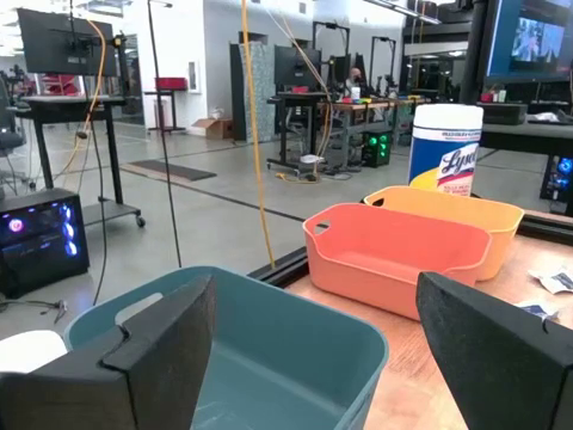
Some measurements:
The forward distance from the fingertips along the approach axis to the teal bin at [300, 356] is 0.16 meters.
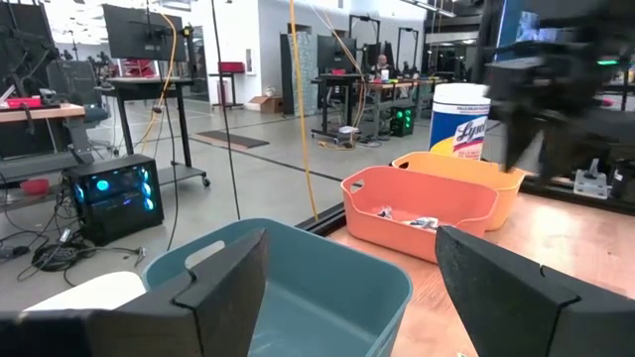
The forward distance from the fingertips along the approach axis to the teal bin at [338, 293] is 0.16 meters.
